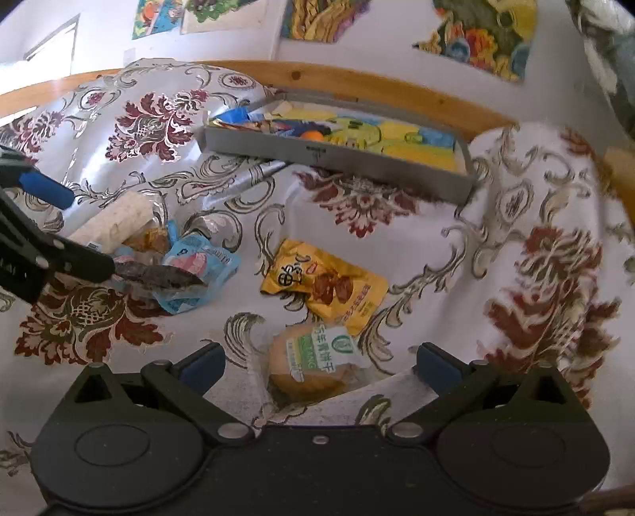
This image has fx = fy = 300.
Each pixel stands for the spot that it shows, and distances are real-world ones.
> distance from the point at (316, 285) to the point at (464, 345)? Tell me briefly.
About 5.0 inches apart.
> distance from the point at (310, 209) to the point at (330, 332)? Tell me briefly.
About 6.2 inches apart.
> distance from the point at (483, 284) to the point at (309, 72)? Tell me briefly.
About 20.1 inches apart.
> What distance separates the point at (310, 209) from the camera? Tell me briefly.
The depth is 11.6 inches.
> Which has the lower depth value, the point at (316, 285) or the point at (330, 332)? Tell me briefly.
The point at (330, 332).
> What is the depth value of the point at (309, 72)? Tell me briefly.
It's 19.3 inches away.
